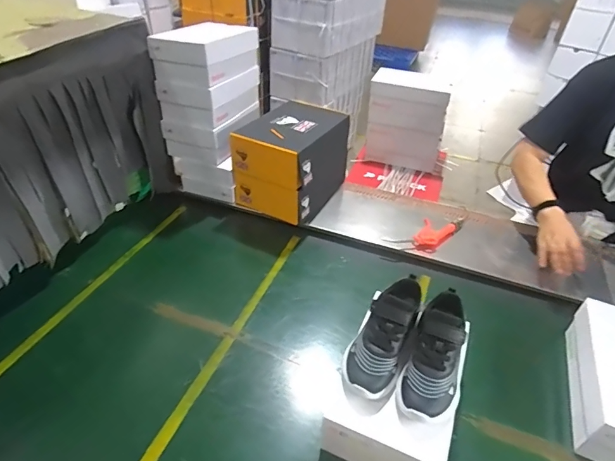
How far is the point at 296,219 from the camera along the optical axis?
1.129 m

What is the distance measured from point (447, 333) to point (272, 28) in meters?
2.114

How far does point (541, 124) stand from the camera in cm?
118.1

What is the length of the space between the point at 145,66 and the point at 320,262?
0.675 metres

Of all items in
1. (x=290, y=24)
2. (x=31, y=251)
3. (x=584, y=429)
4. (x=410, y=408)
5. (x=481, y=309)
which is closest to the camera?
(x=410, y=408)

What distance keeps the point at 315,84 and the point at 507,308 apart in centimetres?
176.7

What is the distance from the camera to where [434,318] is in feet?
2.176

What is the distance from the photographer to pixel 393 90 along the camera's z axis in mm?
1592

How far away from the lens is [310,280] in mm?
1015

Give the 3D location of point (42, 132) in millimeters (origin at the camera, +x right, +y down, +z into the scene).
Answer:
(-541, -201, 837)

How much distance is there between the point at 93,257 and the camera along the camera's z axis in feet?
3.372

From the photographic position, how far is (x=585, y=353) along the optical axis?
766 mm

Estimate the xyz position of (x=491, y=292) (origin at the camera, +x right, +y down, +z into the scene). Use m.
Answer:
(0.441, 0.149, 0.979)

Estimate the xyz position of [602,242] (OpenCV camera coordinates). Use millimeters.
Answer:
(846, 36, 1177)

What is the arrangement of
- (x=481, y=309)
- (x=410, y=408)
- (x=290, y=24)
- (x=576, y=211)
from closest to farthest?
(x=410, y=408) < (x=481, y=309) < (x=576, y=211) < (x=290, y=24)

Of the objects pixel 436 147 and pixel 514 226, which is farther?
pixel 436 147

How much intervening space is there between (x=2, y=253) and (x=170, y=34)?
2.255 feet

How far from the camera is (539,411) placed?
0.906 m

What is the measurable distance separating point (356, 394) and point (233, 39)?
3.063 feet

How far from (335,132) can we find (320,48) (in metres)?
1.284

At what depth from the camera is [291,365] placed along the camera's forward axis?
2.717 ft

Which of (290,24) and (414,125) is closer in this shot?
(414,125)

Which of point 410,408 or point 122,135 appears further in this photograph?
point 122,135
